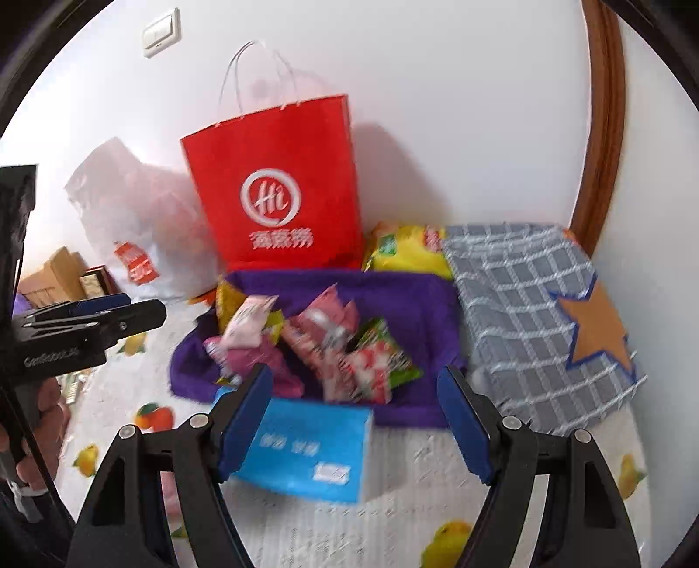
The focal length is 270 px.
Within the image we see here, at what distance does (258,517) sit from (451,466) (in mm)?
199

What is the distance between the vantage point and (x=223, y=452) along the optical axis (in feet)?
0.205

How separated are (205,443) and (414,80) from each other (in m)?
0.466

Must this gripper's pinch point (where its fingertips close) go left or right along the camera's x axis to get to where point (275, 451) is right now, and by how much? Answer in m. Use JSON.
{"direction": "left", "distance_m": 0.067}

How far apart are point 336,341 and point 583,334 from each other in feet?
1.108

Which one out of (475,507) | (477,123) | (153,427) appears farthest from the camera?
(477,123)

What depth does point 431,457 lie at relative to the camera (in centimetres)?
22.6

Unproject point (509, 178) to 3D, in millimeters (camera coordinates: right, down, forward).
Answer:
(281, -216, 397)

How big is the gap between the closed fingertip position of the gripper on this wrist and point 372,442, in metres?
0.161

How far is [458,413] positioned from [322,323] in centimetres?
23.1

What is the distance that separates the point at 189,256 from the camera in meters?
0.380

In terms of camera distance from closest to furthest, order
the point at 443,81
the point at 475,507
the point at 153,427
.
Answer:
the point at 475,507 < the point at 153,427 < the point at 443,81

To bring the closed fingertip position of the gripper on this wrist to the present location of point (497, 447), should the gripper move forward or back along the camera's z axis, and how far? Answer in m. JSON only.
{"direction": "back", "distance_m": 0.066}

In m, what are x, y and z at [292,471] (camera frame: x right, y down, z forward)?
(-0.050, 0.139, 0.177)

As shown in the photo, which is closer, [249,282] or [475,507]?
[475,507]

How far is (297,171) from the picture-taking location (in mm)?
298

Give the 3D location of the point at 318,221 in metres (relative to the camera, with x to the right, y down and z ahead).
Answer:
(-0.048, -0.101, 0.346)

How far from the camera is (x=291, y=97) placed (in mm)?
328

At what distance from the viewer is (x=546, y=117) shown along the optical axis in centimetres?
30.1

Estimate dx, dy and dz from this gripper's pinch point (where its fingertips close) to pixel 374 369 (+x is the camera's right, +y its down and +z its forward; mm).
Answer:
(18, 34, 126)

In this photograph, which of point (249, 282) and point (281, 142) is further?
point (249, 282)

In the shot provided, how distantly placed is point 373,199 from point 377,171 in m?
0.052

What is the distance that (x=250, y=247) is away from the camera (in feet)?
1.272

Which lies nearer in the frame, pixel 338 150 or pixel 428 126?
pixel 338 150

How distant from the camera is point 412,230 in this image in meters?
0.428

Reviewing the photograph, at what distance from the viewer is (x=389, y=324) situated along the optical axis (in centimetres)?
35.2

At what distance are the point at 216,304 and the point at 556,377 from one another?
1.551ft
